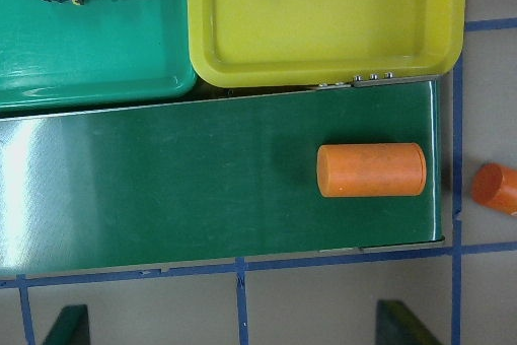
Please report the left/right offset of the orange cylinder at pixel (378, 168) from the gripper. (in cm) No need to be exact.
14 right
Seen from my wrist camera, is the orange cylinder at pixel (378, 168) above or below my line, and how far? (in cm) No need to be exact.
1 up
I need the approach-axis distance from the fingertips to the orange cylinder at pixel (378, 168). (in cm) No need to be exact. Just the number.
24
